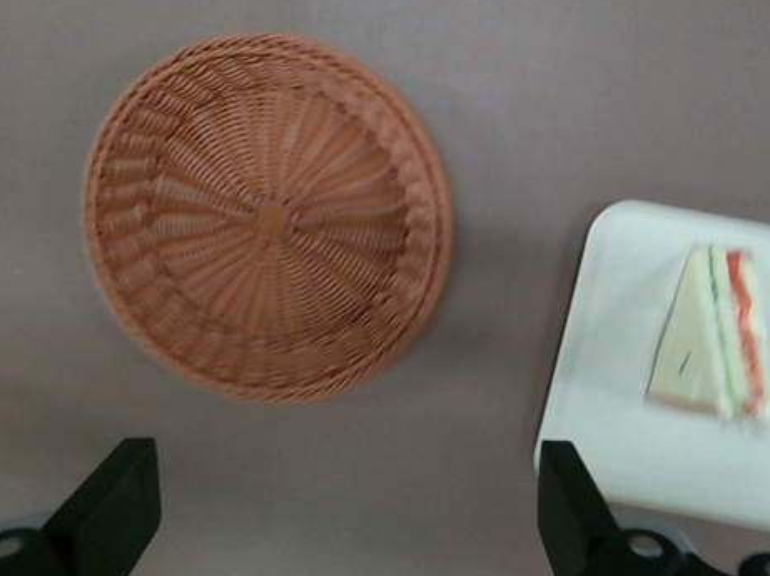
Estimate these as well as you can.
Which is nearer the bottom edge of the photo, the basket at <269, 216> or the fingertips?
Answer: The fingertips
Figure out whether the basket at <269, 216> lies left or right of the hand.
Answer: Left
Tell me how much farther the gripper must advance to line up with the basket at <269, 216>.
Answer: 39.2 centimetres
